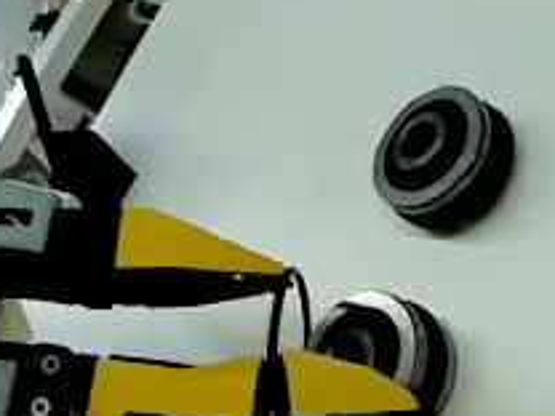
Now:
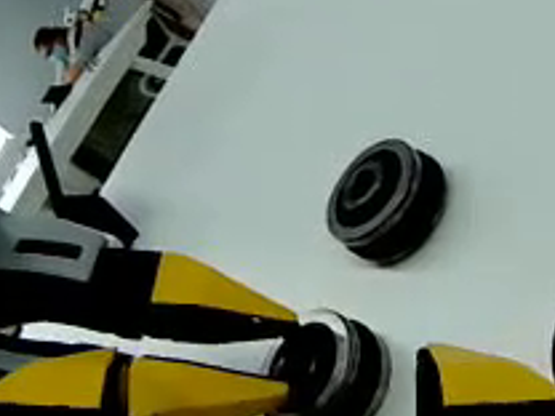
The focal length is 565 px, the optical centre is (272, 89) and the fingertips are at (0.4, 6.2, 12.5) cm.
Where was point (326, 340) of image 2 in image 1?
[386, 332]
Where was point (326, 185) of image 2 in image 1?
[370, 137]
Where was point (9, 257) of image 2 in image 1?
out of view
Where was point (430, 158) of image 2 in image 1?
[496, 110]
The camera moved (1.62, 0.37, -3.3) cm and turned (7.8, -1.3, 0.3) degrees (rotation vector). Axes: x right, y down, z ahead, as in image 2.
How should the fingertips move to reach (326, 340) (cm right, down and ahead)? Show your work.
In image 1: (386, 332)
Lens distortion: significant, but it mostly cancels in the depth
Corrected for the turn = (386, 332) rotated by (-7.8, 1.3, -0.3) degrees = (410, 430)
Parallax in y = 430 - 340 = 90 px
Pixels from centre = 430 - 89 = 341 px
Depth = (focal length * move down - pixels from centre * move ahead) / parallax = (565 * 0.37 - 341 * (-3.3)) / 90 = (209.05 - (-1125.3)) / 90 = 1334.35 / 90 = 14.8 cm
Right of the camera ≈ 1.5 cm
Down from the camera ≈ 7.1 cm
Offset = (right, down, depth) - fingertips = (1.5, 7.1, 14.8) - (0.4, 6.2, 12.5) = (1.1, 0.9, 2.3) cm
If I closed now, would that point be between the fingertips? no
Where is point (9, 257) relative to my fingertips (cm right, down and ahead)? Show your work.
In image 1: out of view, so can't triangulate
Depth by eye ≈ 17.6 cm
Right of the camera ≈ -9.2 cm
Down from the camera ≈ 5.9 cm
Offset = (right, down, depth) - fingertips = (-9.2, 5.9, 17.6) - (0.4, 6.2, 12.5) = (-9.6, -0.3, 5.1) cm
If I closed now, would that point be between the fingertips? no
